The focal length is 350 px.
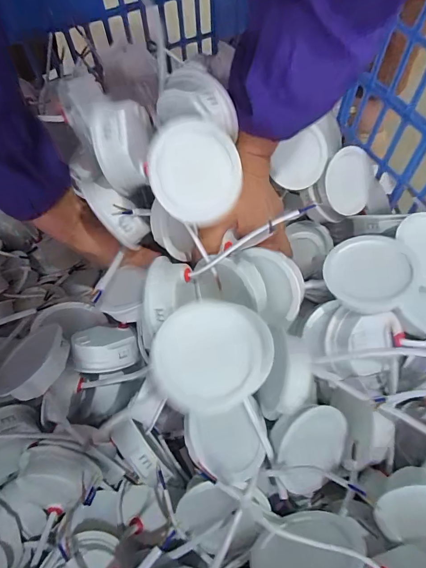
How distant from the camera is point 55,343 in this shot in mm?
301

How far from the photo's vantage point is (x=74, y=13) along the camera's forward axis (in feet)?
1.435

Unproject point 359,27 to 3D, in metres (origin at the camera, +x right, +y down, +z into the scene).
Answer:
(0.104, -0.182, 0.248)

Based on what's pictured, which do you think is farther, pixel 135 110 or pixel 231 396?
pixel 135 110

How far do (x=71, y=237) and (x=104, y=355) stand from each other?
11.4 centimetres

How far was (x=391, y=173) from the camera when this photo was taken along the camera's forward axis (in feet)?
1.296

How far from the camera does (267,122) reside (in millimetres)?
277

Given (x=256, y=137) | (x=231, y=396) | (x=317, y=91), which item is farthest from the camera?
(x=256, y=137)

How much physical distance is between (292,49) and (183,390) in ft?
0.810

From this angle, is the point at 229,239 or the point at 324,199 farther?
the point at 324,199

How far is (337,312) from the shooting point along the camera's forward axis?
30.0 centimetres

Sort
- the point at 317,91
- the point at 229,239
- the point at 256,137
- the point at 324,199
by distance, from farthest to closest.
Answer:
the point at 324,199 → the point at 229,239 → the point at 256,137 → the point at 317,91

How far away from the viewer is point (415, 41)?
309mm

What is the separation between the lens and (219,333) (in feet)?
0.756

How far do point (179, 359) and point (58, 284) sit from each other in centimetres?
26.2

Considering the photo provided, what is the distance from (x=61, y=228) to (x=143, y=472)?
222 mm

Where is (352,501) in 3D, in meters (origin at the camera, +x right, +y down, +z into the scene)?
(0.107, 0.167, 0.269)

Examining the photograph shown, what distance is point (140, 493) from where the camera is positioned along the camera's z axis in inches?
12.48

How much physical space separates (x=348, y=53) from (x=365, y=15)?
2.8cm

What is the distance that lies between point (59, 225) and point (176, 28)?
0.394 meters

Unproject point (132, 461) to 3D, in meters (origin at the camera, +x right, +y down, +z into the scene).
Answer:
(-0.065, 0.143, 0.280)

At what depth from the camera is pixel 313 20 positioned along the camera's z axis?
23.4 centimetres
